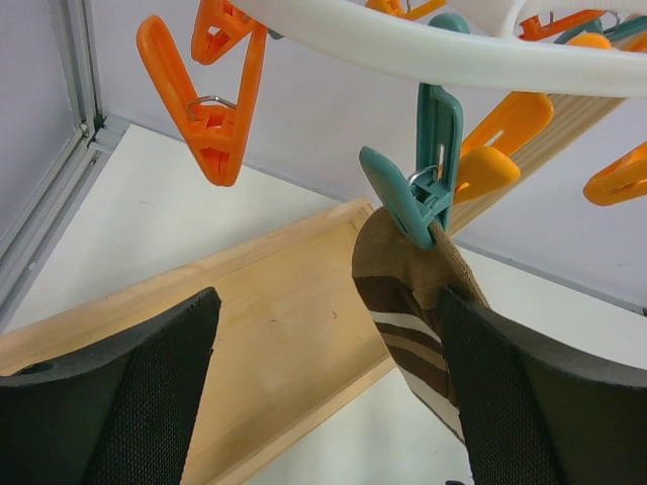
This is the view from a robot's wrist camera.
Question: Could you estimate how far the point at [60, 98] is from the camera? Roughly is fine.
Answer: 21 in

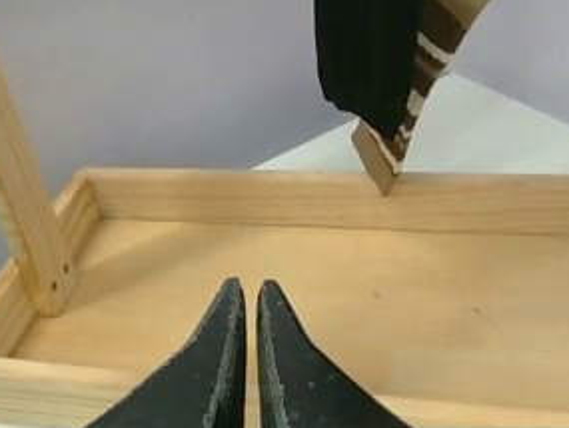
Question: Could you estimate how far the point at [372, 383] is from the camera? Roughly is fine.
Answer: 20 in

